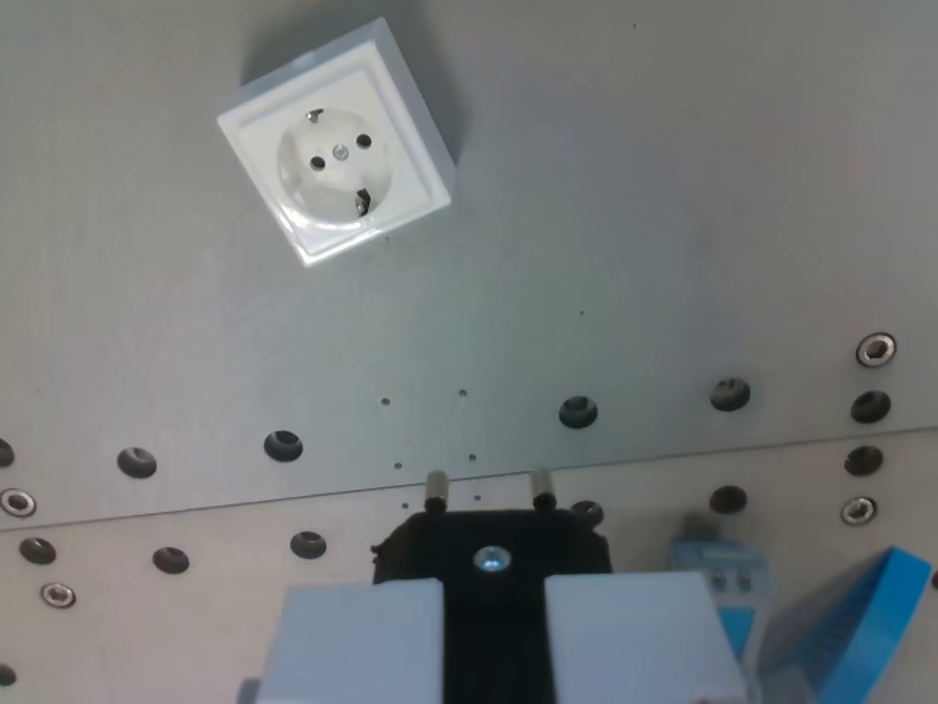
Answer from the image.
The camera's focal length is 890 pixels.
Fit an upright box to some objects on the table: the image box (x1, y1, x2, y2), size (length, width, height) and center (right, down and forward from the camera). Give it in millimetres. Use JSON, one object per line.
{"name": "white power socket", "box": [218, 19, 456, 265], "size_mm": [62, 62, 52], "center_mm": [-44, -79, 328]}

